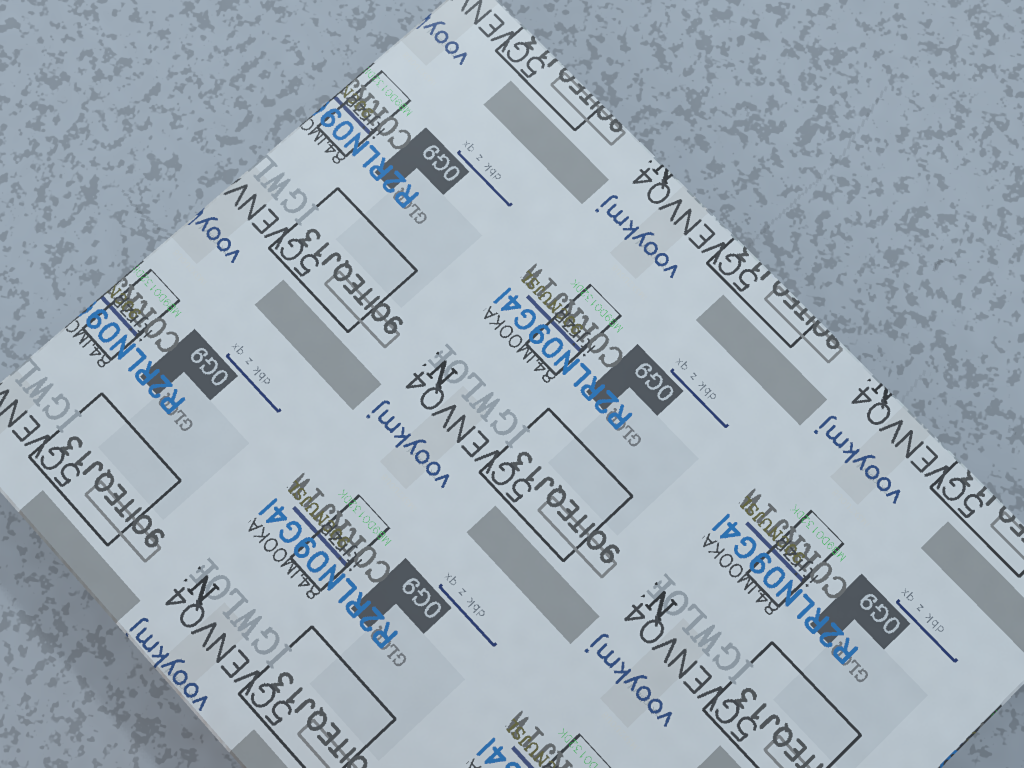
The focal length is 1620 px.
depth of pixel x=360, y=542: 37.8cm.
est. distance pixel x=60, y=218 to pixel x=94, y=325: 5.0cm.
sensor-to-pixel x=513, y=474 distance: 38.2cm.
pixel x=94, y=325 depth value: 38.9cm.
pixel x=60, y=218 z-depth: 42.5cm.
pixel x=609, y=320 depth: 39.0cm.
